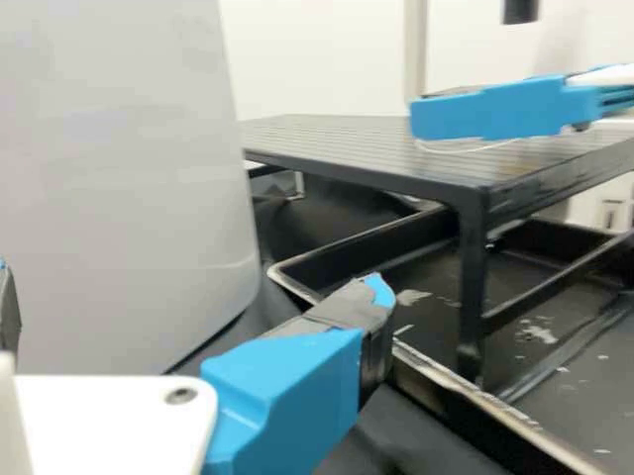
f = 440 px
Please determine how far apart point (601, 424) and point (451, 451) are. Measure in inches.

4.2 in

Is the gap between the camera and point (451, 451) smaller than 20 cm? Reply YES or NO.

NO

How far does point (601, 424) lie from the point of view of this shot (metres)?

0.296 m

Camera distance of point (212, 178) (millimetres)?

363 mm

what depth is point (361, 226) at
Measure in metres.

0.675 m

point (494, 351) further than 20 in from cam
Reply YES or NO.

NO

